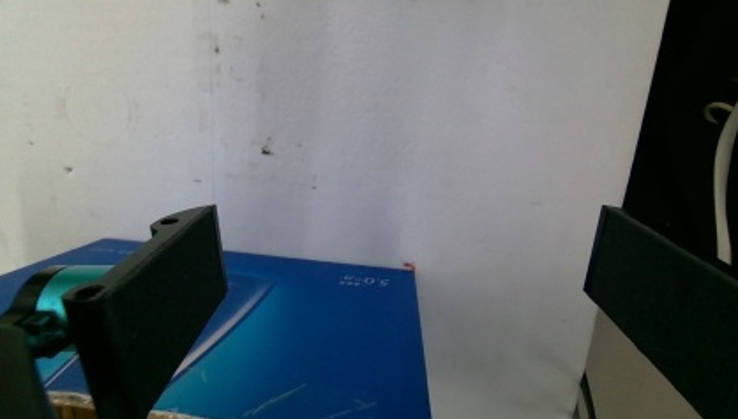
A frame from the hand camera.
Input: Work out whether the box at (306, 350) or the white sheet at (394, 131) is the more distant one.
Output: white sheet
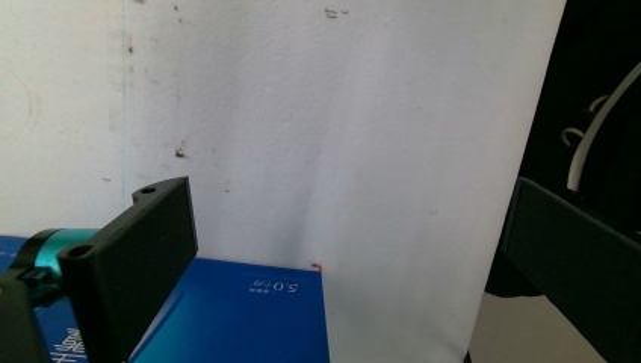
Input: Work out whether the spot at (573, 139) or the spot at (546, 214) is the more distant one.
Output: spot at (573, 139)
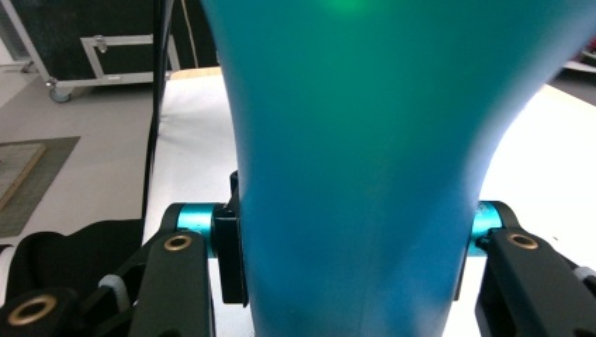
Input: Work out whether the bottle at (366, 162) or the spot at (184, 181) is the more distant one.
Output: spot at (184, 181)
